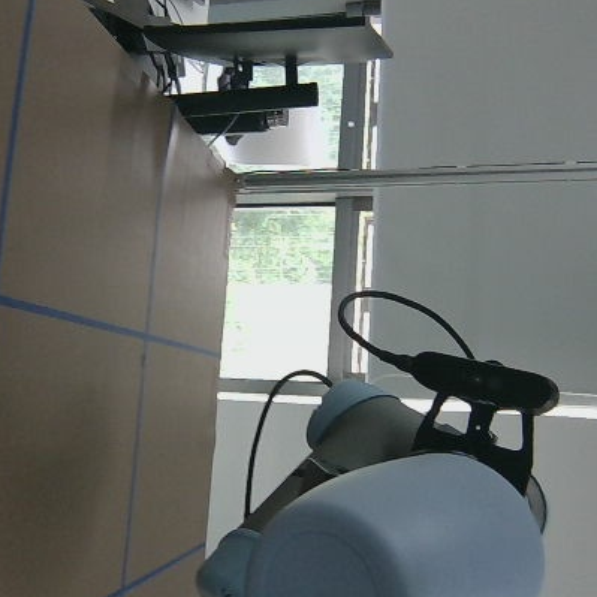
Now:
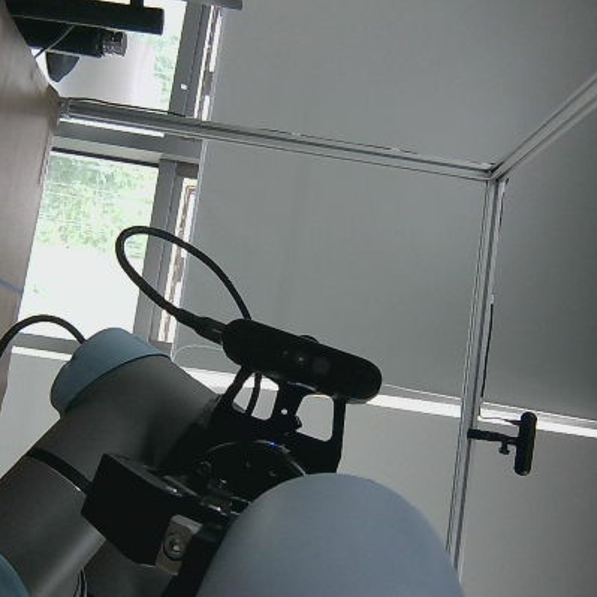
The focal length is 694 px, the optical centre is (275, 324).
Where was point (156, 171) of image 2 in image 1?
[333, 209]
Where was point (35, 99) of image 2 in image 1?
[213, 183]
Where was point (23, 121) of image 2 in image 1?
[205, 206]
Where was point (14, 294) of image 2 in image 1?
[213, 358]
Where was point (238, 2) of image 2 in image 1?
[390, 53]
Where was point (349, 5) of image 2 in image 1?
[509, 12]
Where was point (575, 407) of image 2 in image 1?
out of view
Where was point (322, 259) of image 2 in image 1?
[511, 276]
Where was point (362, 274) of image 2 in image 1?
[557, 286]
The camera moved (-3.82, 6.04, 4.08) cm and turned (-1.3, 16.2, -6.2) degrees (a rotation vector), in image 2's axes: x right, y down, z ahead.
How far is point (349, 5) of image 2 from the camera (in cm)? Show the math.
Same point in image 1: (509, 12)
Lens distortion: small
Corrected for the turn = (509, 12) rotated by (1.3, -16.2, 6.2) degrees = (337, 27)
Parallax in y = 27 − 5 = 22 px
Pixels from centre = 27 − 324 = -297 px
Depth = (focal length × move down − pixels from centre × move ahead) / parallax = (694 × 6.04 − (-297) × 4.08) / 22 = (4191.76 − (-1211.76)) / 22 = 5403.52 / 22 = 245.6 cm
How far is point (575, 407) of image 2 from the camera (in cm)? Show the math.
Same point in image 1: out of view, so can't triangulate
Depth ≈ 246.6 cm
